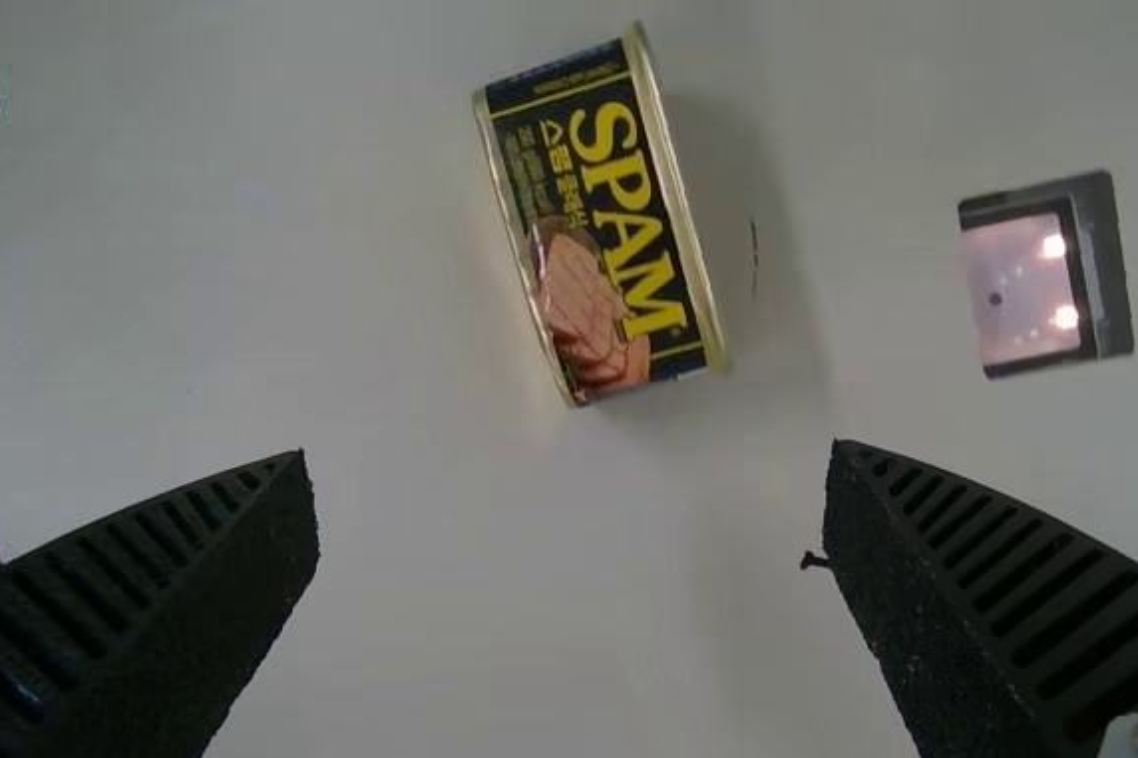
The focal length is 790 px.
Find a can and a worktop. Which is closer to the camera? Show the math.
Can: at (601, 227), depth ≈ 21.6 cm
Worktop: at (480, 659), depth ≈ 28.4 cm
Depths: 21.6 < 28.4
Answer: can
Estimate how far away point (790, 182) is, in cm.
26.7
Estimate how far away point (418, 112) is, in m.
0.27
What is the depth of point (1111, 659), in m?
0.07
